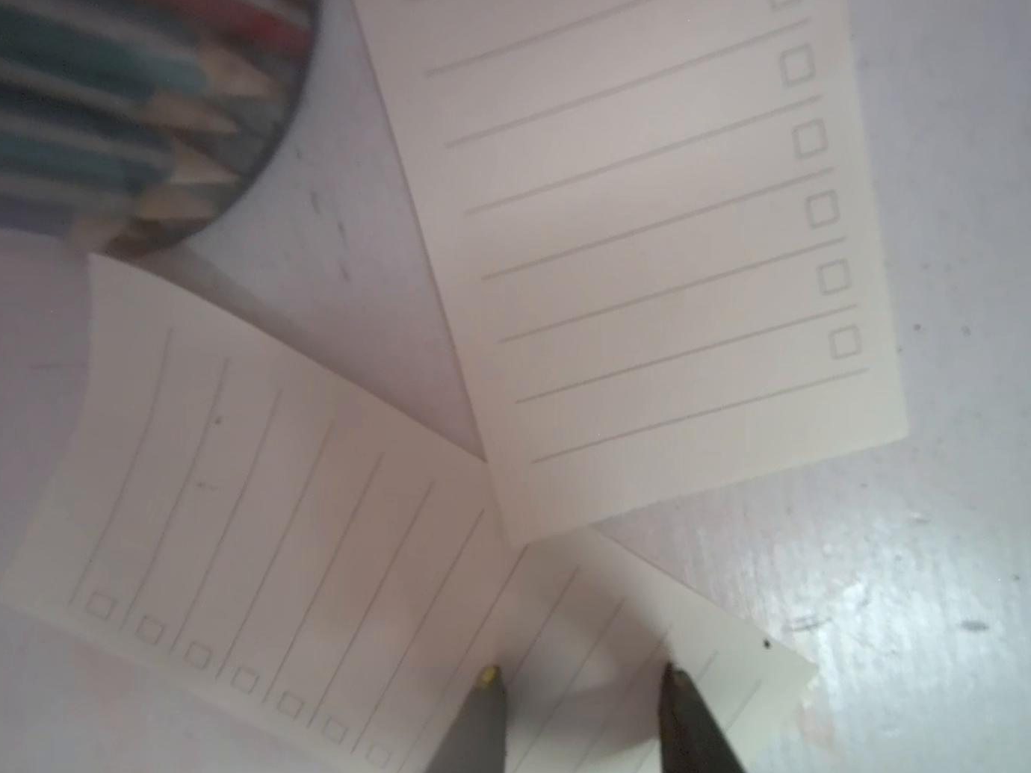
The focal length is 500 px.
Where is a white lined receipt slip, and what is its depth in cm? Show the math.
Position in the image: (629, 118)
Edge pixels: (432, 259), (863, 140)
Size in the image = √((863 − 432)² + (259 − 140)²) = 447 px
Physical size ≈ 6.9 cm
Distance from the camera = focal length × physical size / size in the image = 500 × 6.9 / 447 = 7.7 cm
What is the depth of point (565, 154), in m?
0.079
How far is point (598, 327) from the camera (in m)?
0.083
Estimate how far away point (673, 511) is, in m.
0.089
